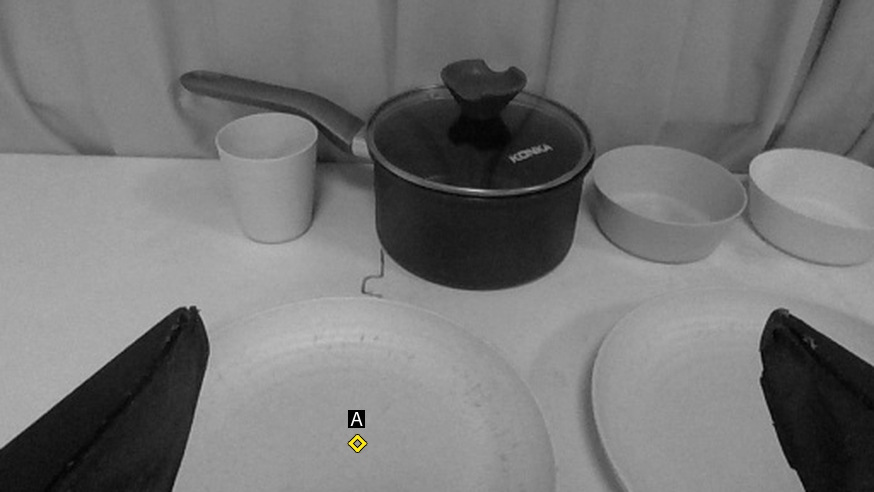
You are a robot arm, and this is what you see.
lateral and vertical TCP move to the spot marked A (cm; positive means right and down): -3.7, +25.5
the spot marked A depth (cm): 38.2
